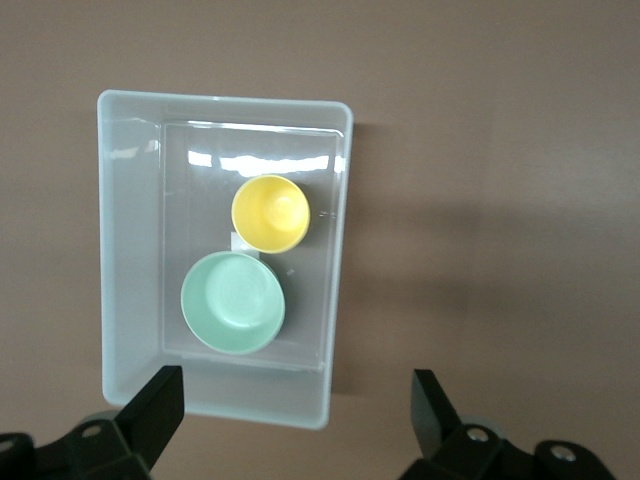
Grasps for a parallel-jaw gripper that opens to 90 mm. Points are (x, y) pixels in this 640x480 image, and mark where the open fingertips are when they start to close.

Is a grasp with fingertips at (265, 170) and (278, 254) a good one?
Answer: Yes

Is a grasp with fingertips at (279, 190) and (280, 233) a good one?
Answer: No

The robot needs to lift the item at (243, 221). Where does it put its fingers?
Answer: [[263, 171], [289, 253]]

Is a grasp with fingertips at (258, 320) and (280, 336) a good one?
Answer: Yes

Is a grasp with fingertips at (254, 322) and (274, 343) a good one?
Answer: Yes

